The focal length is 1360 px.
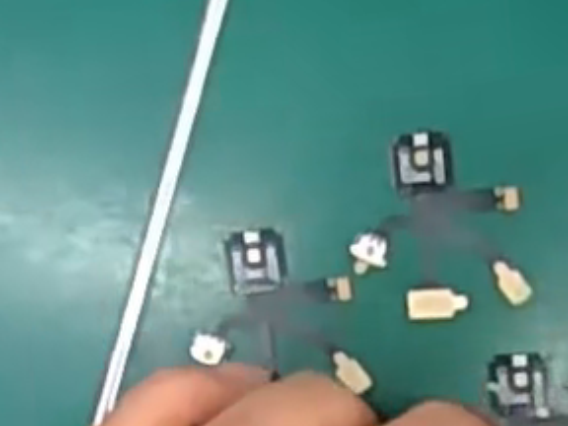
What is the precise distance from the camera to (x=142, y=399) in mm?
232

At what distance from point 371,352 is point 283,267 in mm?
24

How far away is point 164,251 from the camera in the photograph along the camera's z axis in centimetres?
26.4

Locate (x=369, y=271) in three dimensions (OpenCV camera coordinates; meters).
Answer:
(0.016, 0.011, 0.262)

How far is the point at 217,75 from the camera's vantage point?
0.875 ft

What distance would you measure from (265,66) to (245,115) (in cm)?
1.0

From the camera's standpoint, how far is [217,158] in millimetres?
266

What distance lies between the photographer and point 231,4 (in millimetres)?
268

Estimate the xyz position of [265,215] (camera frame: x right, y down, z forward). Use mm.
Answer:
(-4, 1, 265)

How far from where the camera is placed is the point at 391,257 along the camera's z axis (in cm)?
26.3

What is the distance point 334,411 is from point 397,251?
0.144ft

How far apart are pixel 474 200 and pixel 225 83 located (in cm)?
5.3

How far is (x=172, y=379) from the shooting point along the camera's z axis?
0.235 m

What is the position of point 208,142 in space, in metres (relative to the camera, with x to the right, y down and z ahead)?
(-0.015, -0.014, 0.266)

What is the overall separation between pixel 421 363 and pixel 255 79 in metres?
0.063

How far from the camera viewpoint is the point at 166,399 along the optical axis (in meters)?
0.231

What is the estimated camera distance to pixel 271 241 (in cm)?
26.4
